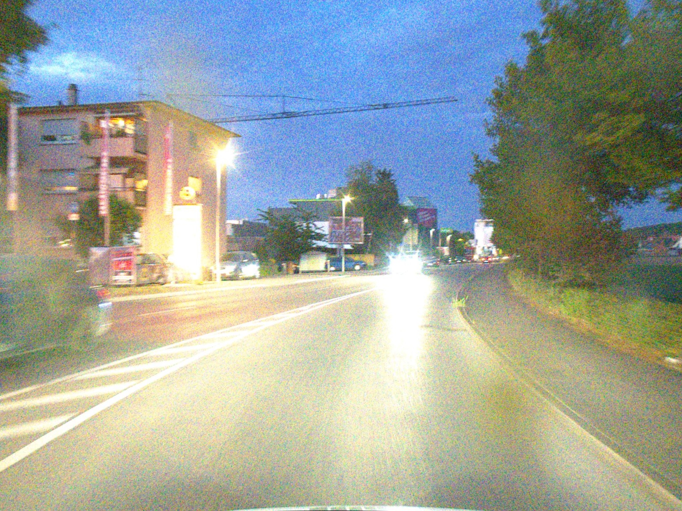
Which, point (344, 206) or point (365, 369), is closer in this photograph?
point (365, 369)

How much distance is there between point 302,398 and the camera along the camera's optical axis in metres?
7.10

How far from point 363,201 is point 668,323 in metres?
62.7

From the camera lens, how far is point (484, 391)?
7.64 m

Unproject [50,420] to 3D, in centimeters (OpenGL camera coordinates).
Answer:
(-252, -137, -593)

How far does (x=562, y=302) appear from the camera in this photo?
14.2m

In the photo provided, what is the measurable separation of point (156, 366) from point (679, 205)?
12.7 meters

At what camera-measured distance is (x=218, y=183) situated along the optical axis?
4977cm

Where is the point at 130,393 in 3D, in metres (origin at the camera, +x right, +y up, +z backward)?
(-2.18, -1.37, -7.11)

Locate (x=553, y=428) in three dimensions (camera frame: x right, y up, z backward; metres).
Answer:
(1.87, -1.46, -6.12)

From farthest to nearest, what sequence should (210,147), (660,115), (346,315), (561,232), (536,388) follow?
(210,147) → (561,232) → (346,315) → (660,115) → (536,388)

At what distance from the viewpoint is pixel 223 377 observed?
8.10 metres

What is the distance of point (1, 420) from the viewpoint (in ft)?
19.6

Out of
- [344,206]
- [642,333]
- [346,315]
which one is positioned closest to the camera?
[642,333]

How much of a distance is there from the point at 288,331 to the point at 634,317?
5.94 meters

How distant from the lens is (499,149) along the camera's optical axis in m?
32.4

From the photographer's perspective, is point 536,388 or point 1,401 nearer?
point 1,401

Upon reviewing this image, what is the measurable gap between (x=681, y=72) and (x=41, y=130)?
40351mm

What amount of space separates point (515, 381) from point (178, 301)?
14379 mm

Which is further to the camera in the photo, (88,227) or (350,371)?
(88,227)

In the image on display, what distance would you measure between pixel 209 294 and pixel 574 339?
1579 centimetres

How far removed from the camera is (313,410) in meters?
6.55

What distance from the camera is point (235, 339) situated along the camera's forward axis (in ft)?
38.3
